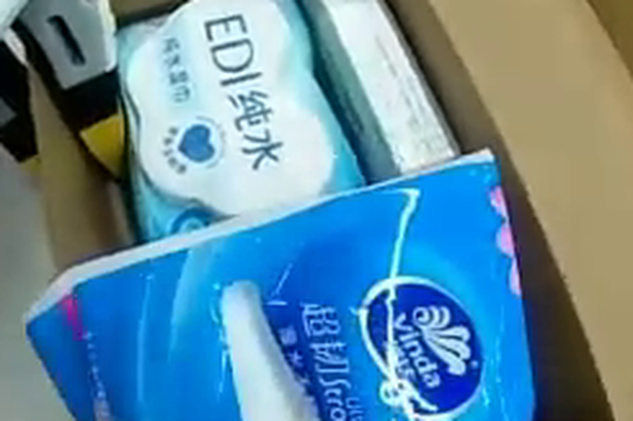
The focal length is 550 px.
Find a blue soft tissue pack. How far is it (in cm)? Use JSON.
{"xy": [231, 120], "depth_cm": 20.2}
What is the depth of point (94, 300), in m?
0.082
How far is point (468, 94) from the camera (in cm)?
19.0
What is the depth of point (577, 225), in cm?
18.6
